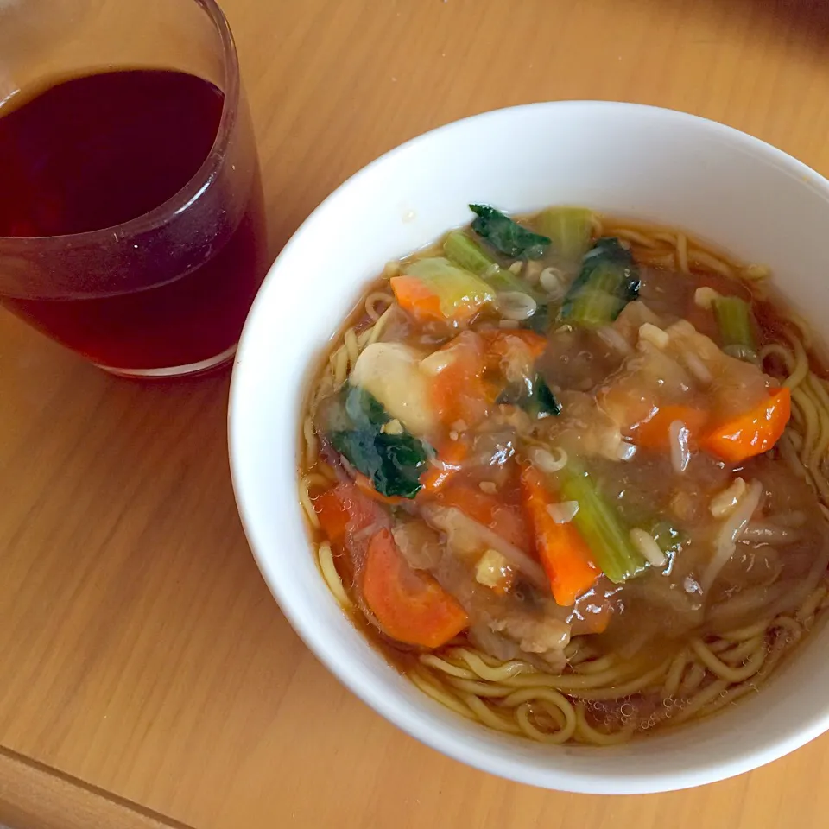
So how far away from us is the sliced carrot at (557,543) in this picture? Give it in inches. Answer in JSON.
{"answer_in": 13.5}
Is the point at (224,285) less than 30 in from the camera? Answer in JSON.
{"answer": true}
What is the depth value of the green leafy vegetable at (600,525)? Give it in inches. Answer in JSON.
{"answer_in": 13.6}
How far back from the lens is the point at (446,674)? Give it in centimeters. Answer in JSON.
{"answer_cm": 34.8}
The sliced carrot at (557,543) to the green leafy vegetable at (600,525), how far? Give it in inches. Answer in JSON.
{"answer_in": 0.5}
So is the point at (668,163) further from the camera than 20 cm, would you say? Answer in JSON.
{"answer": true}
